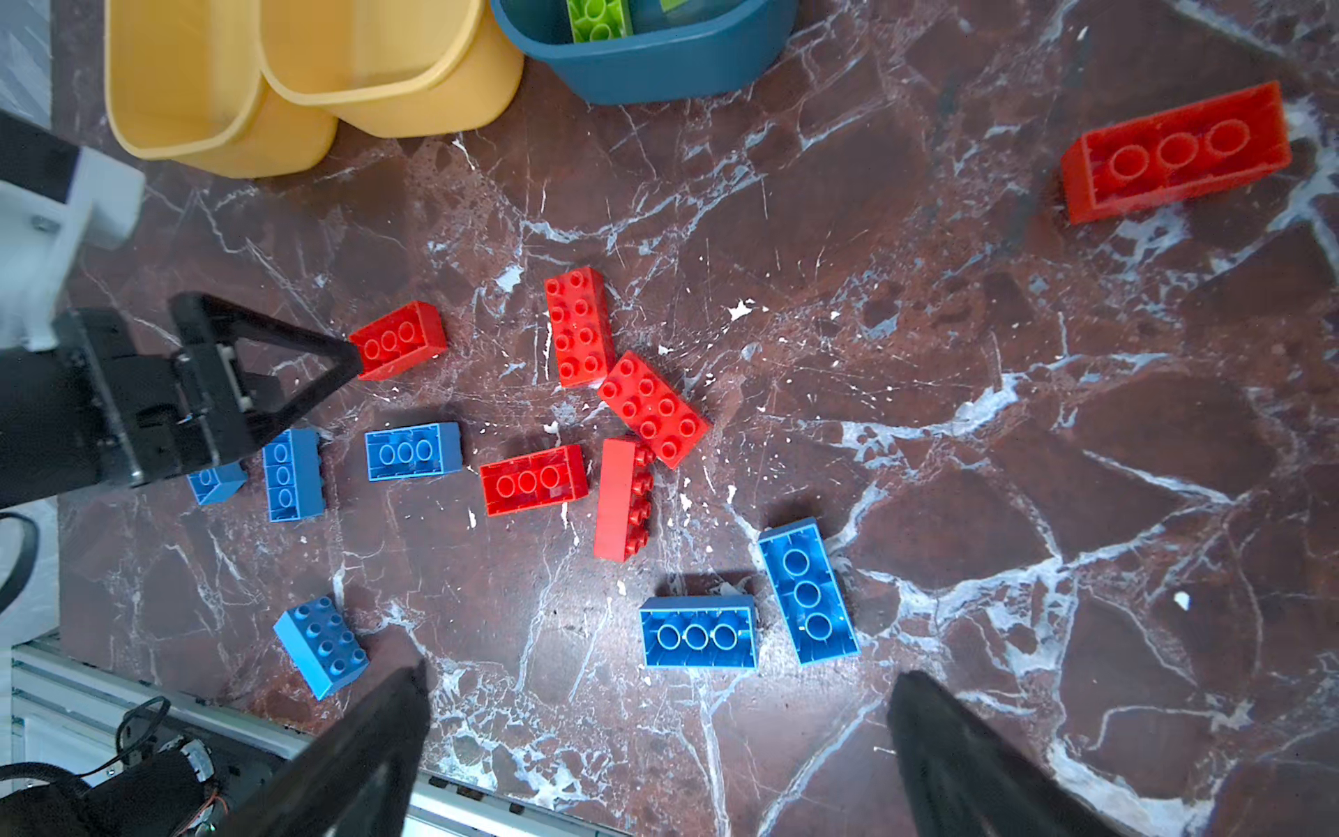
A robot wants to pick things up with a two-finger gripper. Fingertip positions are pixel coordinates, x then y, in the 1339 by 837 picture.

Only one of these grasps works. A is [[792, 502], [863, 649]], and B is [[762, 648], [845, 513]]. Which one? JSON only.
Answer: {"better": "A", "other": "blocked"}

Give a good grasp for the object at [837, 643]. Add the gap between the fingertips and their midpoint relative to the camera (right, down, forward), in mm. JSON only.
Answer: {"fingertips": [[776, 502], [829, 665]], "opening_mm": 86, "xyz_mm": [83, 83, 260]}

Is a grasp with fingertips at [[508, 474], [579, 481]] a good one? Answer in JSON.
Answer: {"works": false, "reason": "too_narrow"}

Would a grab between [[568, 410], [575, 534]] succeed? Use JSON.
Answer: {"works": true}

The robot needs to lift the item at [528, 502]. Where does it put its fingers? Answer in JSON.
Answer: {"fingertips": [[534, 436], [550, 520]]}

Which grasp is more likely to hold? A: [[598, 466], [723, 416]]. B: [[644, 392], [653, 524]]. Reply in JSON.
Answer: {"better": "A", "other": "too_narrow"}

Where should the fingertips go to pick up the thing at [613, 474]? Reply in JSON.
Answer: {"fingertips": [[602, 411], [688, 377]]}

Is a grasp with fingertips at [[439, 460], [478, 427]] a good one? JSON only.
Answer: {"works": true}

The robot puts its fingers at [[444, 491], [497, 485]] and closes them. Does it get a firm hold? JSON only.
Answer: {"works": false, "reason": "slips"}

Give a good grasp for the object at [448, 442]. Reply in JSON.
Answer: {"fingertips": [[454, 409], [463, 485]]}

